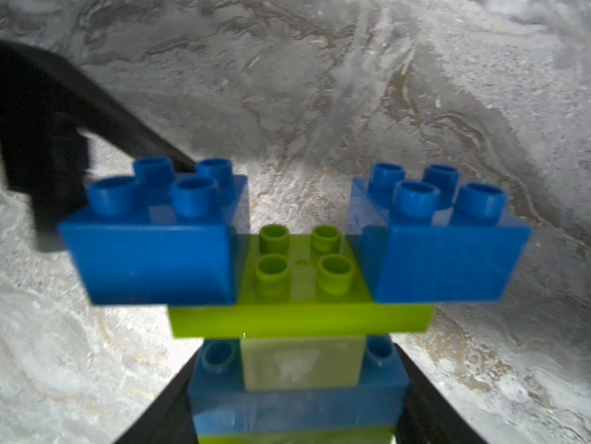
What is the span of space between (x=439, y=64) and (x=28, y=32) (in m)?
0.331

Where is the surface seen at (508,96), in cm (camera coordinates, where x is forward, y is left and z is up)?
(16.1, -14.3, 7.8)

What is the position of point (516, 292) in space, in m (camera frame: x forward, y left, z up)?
(0.155, -0.140, -0.042)

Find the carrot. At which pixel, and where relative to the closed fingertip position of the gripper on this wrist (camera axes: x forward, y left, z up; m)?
(302, 319), offset (-0.033, 0.001, 0.026)

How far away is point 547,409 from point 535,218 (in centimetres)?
10.9

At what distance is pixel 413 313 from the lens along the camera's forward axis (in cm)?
6.4

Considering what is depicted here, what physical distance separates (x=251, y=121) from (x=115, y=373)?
199mm

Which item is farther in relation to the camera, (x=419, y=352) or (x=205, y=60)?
(x=205, y=60)

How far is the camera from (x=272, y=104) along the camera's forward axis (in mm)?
181

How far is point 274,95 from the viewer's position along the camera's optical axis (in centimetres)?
18.1

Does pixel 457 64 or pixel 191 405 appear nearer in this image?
pixel 191 405

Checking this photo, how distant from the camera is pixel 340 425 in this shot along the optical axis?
3.05 inches

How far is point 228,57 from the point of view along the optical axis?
0.187 metres

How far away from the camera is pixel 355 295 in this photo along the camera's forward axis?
0.064 meters

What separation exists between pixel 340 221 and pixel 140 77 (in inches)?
7.36

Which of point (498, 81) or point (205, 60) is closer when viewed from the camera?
point (498, 81)

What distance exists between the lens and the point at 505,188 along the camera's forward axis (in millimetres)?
159

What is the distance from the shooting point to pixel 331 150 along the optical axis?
0.571 feet
